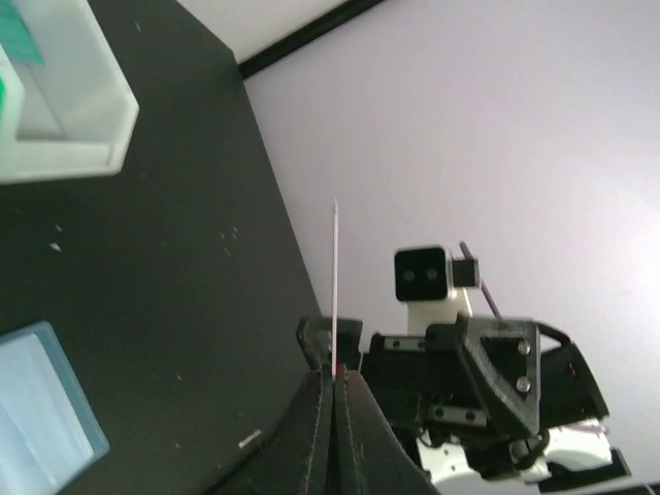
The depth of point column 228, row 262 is fifty-four centimetres.
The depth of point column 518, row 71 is seventy-four centimetres.
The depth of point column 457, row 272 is thirty centimetres.
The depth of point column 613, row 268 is sixty-eight centimetres.
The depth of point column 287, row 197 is eighty-eight centimetres.
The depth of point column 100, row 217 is thirty-seven centimetres.
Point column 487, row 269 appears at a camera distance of seventy-five centimetres.
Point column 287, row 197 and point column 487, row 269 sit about forty-three centimetres from each other.
